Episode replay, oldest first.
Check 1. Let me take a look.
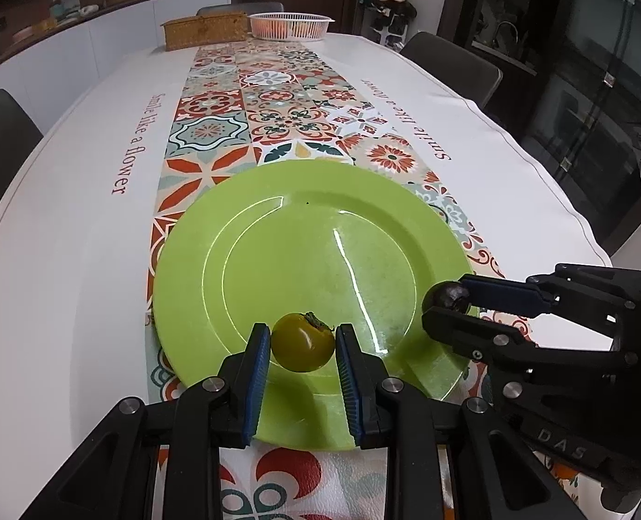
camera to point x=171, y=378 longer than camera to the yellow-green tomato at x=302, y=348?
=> Yes
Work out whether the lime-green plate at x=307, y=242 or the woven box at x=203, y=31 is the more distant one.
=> The woven box
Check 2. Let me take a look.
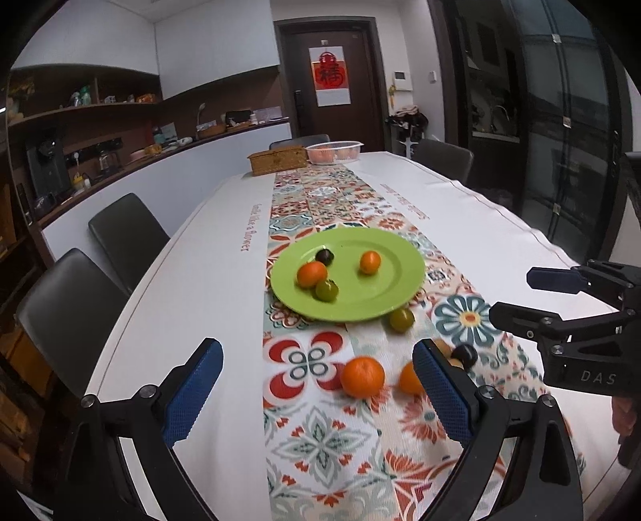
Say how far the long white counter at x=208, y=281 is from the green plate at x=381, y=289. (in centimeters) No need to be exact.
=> 29 centimeters
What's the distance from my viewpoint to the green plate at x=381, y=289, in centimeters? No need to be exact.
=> 32 centimeters
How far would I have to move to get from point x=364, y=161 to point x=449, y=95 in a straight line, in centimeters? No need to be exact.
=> 129 centimeters
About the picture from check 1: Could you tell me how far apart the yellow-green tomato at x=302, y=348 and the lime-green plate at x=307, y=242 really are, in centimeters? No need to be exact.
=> 11 centimeters
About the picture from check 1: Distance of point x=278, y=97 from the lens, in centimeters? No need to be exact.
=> 37 centimeters
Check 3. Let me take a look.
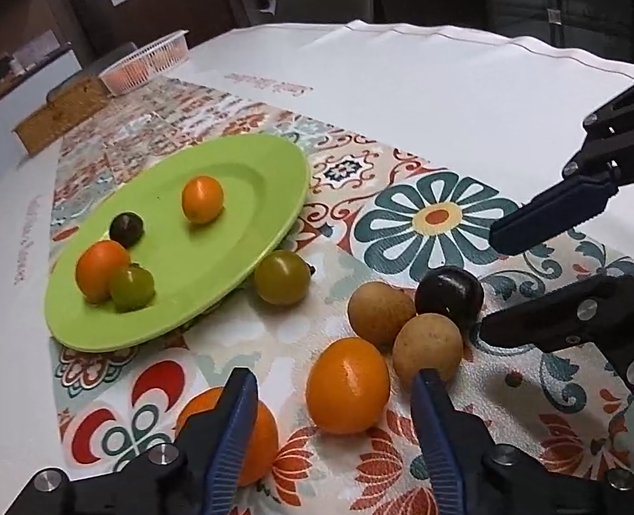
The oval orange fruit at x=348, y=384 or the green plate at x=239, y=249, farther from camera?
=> The green plate
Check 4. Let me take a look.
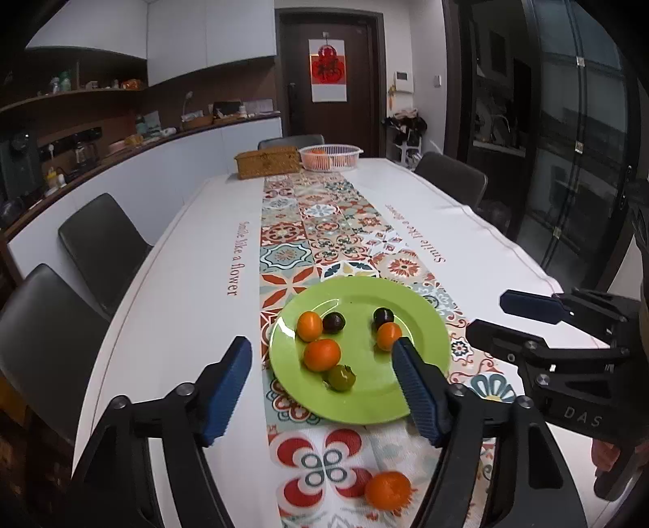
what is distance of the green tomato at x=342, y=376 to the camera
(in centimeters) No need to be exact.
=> 24 centimeters
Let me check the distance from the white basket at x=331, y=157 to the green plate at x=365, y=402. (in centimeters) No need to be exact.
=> 89 centimeters
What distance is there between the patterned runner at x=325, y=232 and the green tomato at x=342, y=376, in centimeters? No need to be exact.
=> 35 centimeters
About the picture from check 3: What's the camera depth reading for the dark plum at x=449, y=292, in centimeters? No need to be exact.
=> 16 centimeters
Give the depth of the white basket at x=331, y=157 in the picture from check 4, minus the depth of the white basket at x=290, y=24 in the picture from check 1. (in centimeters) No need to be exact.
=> 27 centimeters
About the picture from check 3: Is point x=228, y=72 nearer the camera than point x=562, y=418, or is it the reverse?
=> Point x=562, y=418
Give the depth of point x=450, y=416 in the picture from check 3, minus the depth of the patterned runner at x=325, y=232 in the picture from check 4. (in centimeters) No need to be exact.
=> -45 centimeters
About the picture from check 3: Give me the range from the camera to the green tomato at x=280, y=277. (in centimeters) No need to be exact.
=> 19 centimeters
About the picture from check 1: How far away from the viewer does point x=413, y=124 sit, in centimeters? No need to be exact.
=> 37 centimeters
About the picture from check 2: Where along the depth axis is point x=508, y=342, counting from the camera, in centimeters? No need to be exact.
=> 21 centimeters
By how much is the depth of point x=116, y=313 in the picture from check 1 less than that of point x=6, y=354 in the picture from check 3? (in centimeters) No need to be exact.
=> 10 centimeters
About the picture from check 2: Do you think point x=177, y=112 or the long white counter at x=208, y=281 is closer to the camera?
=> The long white counter at x=208, y=281
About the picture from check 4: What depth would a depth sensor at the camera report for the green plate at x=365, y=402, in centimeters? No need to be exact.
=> 23 centimeters
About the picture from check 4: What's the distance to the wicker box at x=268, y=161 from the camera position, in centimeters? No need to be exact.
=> 91 centimeters
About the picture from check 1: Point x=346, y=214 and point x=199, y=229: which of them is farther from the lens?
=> Point x=346, y=214
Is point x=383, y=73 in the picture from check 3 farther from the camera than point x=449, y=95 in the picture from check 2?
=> No
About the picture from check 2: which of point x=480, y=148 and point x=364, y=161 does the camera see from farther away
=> Point x=480, y=148
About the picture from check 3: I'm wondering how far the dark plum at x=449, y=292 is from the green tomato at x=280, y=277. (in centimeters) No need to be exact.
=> 8 centimeters
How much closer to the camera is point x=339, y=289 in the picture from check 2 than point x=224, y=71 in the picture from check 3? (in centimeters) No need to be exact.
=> 33 centimeters
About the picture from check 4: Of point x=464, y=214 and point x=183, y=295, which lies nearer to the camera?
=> Point x=183, y=295
